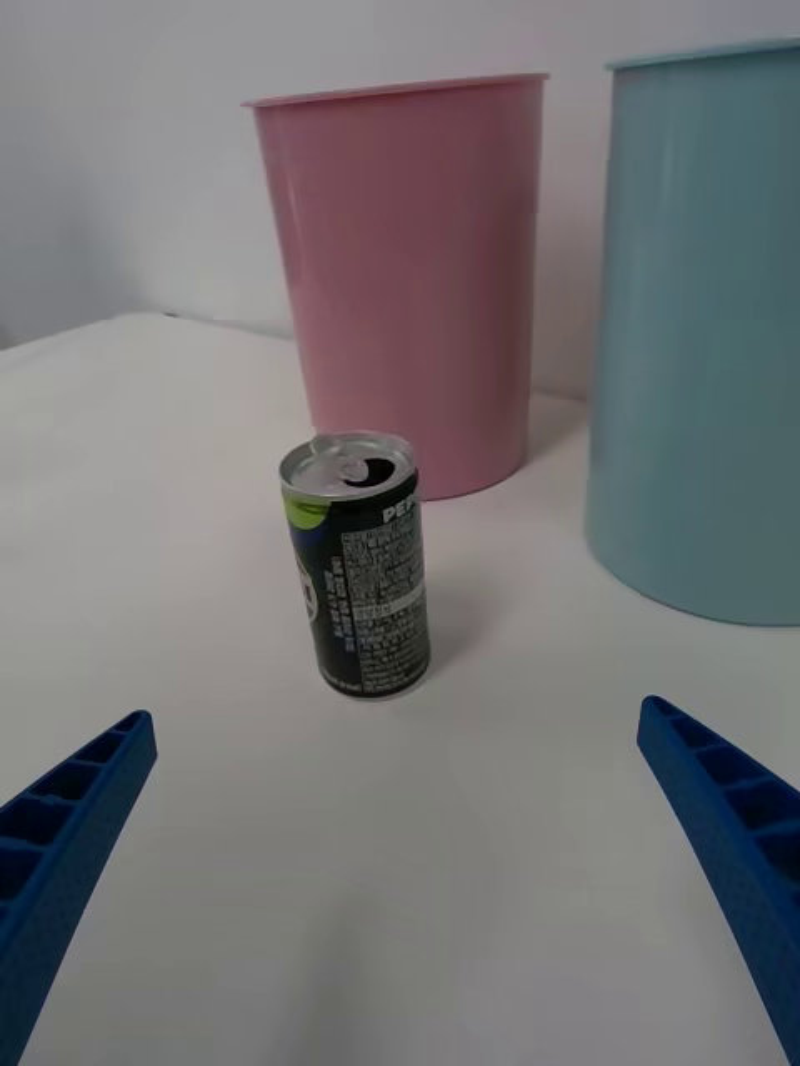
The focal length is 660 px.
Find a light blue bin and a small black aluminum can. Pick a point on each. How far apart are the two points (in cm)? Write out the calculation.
Light blue bin: pixel (709, 333), depth ≈ 24.1 cm
Small black aluminum can: pixel (359, 568), depth ≈ 24.3 cm
Gap across the image ≈ 15.6 cm
Depth gap = 24.3 − 24.1 = 0.2 cm
Straight-line distance = √(gap across the image² + depth gap²) = √(15.6² + 0.2²) = 15.6 cm
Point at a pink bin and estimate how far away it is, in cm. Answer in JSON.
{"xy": [410, 275], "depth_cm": 34.1}
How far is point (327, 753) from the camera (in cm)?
26.3
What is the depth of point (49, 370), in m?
0.72
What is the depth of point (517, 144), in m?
0.33
